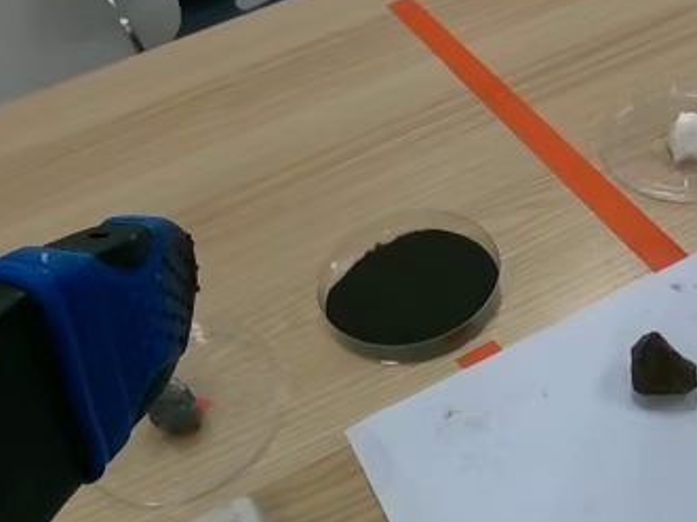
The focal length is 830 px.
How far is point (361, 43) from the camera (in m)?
0.57
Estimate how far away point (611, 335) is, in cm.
36.1
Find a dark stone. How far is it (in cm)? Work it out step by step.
Position in the image: (662, 373)
Edges: (632, 364), (693, 364)
Apparent size = 693 - 632 = 61 px
Actual size ≈ 2.4 cm
Distance from the camera = focal length · actual size / apparent size = 830 · 2.4 / 61 = 32.7 cm
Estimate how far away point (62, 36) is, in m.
1.13
